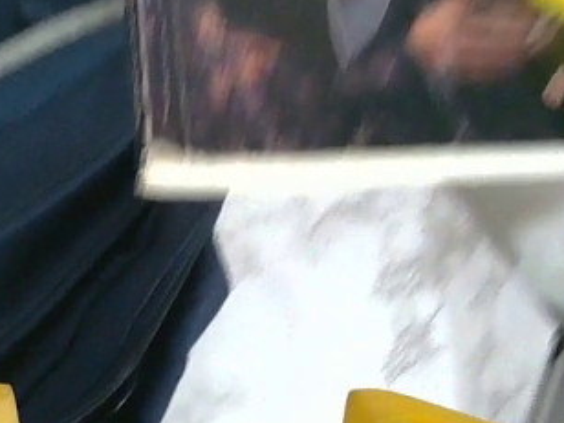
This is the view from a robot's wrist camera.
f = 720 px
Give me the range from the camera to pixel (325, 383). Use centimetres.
40.4
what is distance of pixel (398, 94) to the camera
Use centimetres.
16.2
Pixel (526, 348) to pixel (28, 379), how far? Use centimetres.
41.0
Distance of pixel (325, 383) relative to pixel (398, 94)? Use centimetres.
27.1
